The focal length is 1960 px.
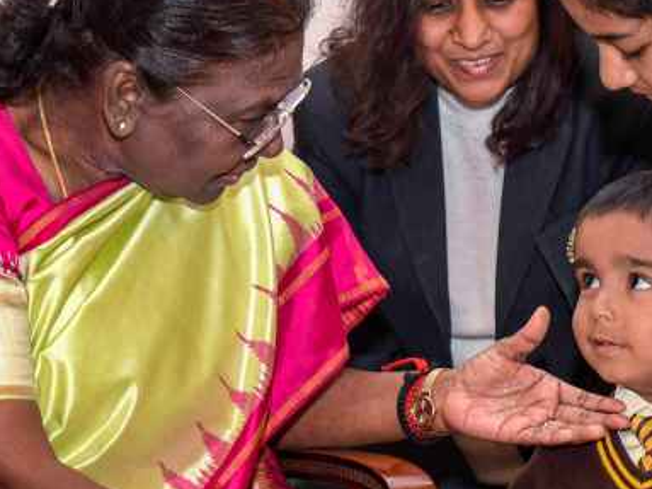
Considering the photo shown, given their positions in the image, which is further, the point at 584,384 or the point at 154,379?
the point at 584,384

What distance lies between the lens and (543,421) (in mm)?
2493

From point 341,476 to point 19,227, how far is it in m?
0.60

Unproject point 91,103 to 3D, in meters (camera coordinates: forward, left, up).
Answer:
(2.35, 0.28, 0.17)

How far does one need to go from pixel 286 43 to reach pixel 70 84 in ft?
0.89

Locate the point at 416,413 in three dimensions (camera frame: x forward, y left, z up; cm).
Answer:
(263, -12, -23)

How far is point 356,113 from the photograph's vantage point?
3196mm

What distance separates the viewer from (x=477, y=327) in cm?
314

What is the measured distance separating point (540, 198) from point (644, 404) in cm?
71

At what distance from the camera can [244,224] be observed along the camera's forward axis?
2.56 metres

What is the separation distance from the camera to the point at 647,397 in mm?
2490

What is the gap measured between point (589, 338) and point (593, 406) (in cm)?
9

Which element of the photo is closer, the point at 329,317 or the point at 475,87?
the point at 329,317

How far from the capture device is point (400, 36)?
10.4ft

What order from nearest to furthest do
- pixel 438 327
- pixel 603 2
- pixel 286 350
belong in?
pixel 603 2
pixel 286 350
pixel 438 327

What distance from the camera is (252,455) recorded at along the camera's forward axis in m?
2.48

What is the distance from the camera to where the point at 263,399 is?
8.17 ft

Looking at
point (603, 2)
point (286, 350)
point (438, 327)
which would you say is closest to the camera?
point (603, 2)

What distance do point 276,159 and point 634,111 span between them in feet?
2.57

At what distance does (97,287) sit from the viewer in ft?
7.95

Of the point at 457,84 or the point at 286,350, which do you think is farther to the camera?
the point at 457,84

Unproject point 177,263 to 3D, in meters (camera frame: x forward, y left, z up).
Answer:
(2.49, 0.19, -0.02)

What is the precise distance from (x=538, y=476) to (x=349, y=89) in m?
0.94
